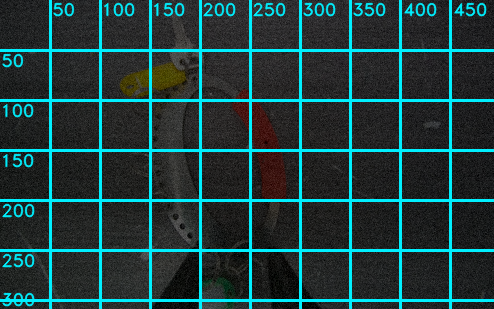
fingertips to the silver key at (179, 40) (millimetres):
150
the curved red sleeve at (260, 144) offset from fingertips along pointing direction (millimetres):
55
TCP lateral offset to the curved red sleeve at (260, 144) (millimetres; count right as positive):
20
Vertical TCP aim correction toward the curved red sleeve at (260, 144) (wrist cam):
up
